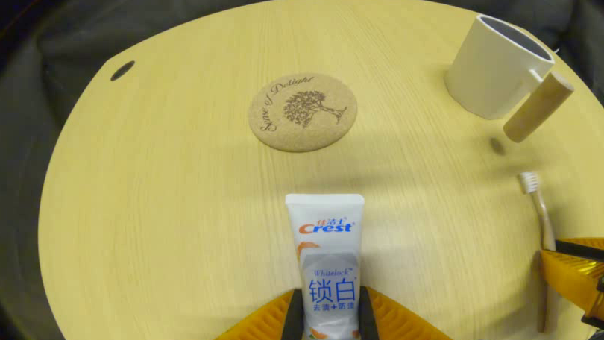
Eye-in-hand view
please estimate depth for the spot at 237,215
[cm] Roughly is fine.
About 16 cm from the camera.

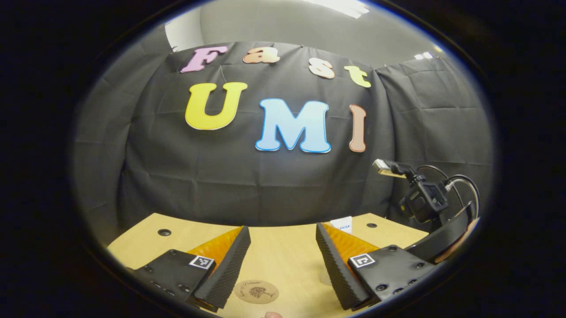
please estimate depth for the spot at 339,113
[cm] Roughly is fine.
About 83 cm from the camera.

